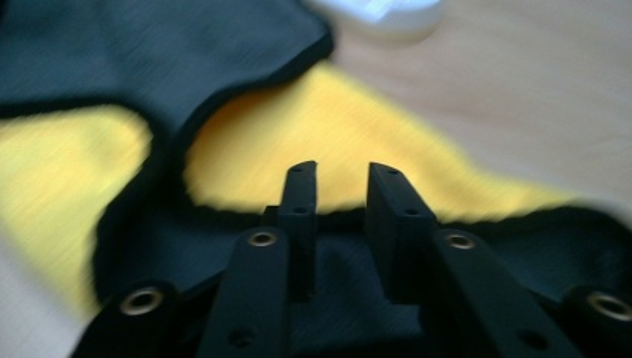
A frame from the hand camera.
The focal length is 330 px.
Question: Estimate the distance from the camera to the wooden table at (522, 96). A rough figure will do.
Answer: ~18 centimetres

Question: What's the z-distance of the dark-and-yellow cloth at (313, 134) from the camera? A rough figure will do.
Answer: ~14 centimetres

Question: how far away is point (158, 290) from the camera in this shot
A rough figure will do.
Answer: ~6 centimetres

Question: As seen in the photo, which lies farther from the camera: point (175, 239) or point (327, 123)?
Answer: Point (327, 123)

Question: Is point (385, 330) in excess of 5 centimetres from the lens? True or false?
Answer: True

Question: what is distance between the dark-and-yellow cloth at (313, 134) and point (158, 290)
A rough figure will do.
Answer: ~9 centimetres

Question: How far away from the viewer does point (46, 340) sit? A rough figure will do.
Answer: ~11 centimetres

